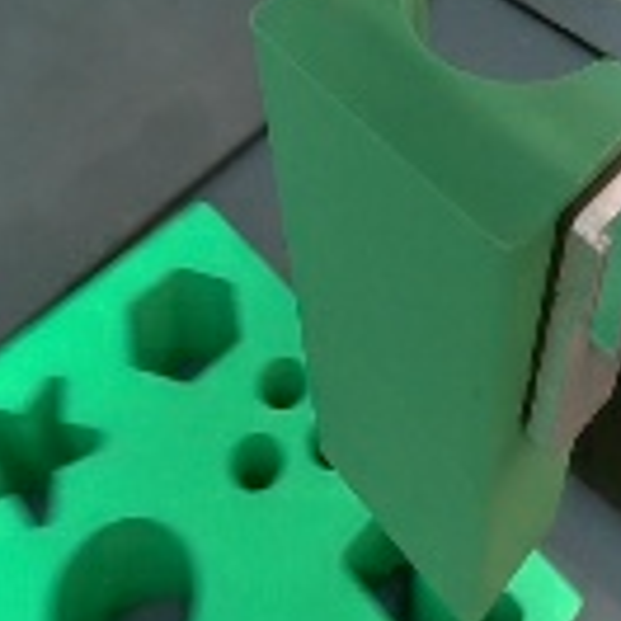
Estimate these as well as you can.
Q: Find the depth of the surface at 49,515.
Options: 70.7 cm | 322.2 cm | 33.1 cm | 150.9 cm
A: 33.1 cm
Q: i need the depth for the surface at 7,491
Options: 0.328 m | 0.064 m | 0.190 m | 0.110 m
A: 0.328 m
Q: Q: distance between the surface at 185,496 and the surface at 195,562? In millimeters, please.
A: 21 mm
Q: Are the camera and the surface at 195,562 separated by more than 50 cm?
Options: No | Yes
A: No
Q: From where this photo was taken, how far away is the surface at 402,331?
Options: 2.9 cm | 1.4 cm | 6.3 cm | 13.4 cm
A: 13.4 cm
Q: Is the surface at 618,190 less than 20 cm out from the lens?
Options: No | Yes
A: Yes
